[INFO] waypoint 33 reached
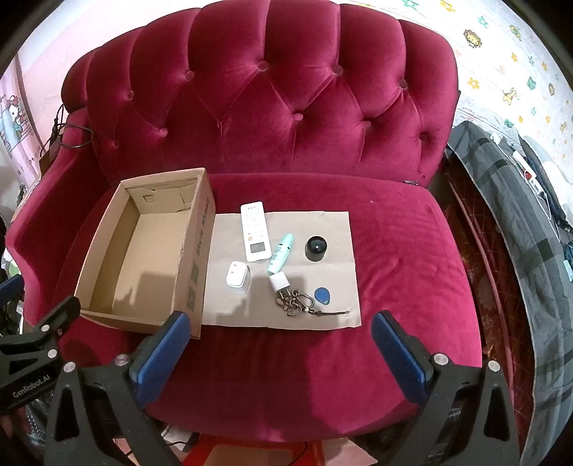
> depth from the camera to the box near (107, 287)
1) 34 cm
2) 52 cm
1
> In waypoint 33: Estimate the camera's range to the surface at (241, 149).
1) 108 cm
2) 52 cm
2
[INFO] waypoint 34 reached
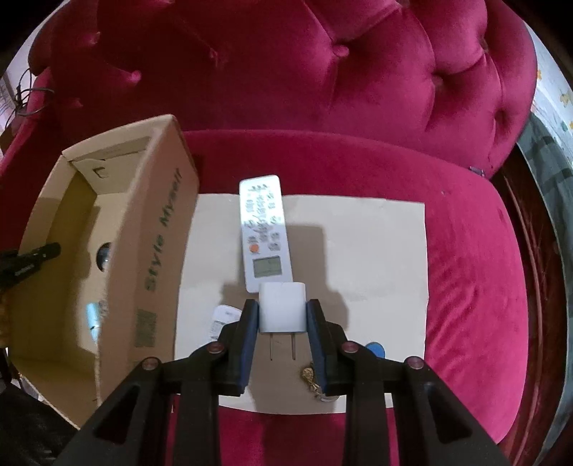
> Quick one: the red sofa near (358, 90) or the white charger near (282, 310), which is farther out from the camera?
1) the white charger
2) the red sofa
2
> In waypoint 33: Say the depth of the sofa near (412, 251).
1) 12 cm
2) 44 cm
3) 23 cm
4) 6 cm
2
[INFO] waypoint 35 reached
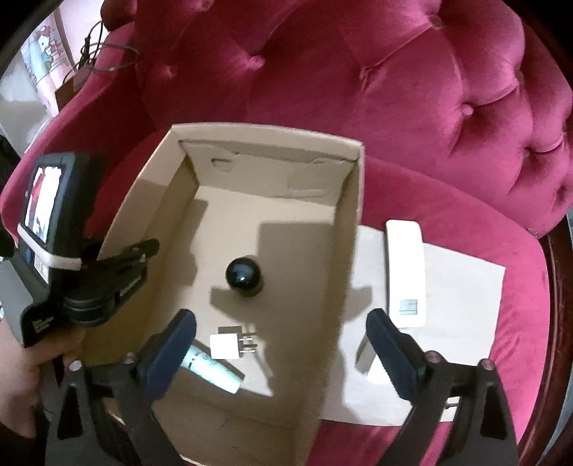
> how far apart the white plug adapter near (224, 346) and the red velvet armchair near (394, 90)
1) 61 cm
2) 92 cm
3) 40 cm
3
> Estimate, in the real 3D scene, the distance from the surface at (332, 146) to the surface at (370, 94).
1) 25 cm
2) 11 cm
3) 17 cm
3
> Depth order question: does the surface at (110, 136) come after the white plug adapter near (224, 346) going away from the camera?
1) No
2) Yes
2
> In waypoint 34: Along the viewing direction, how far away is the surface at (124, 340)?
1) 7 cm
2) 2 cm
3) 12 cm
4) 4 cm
3
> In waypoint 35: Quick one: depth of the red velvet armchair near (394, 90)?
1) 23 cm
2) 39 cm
1
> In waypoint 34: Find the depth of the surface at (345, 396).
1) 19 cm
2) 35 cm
1
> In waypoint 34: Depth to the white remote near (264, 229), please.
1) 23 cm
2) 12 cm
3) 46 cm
1
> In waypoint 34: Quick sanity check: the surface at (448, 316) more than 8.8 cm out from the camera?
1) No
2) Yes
2
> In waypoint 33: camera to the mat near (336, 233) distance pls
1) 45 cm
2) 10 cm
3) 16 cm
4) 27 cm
1
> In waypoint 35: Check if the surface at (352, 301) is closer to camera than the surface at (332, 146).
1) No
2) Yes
1
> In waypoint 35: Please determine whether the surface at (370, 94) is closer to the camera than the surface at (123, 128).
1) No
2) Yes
2
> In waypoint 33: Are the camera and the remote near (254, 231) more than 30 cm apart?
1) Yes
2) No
1
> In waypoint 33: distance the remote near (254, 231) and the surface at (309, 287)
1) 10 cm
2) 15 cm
2
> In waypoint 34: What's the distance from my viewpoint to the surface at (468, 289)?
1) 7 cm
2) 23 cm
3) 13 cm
2
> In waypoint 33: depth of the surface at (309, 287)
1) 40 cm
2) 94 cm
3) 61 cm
1
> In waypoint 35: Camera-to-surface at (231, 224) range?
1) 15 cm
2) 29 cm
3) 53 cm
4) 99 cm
2
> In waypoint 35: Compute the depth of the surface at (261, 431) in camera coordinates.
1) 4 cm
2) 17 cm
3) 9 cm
2
